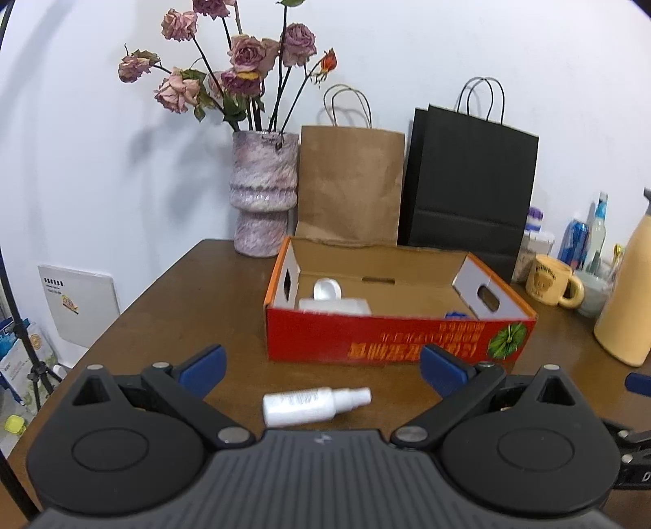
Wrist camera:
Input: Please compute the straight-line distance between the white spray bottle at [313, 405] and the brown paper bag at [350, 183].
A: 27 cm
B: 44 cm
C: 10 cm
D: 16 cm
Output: B
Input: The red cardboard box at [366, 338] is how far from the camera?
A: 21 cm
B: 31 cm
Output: B
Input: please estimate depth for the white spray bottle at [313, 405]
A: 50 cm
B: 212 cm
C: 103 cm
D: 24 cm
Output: D
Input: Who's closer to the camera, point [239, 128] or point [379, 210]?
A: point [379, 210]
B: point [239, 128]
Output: B
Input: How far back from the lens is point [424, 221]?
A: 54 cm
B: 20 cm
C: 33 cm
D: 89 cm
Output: A
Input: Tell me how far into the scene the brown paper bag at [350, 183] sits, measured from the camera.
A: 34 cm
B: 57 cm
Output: B
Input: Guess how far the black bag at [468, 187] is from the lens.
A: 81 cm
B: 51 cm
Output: B
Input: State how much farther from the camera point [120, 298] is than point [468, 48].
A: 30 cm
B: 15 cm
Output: A
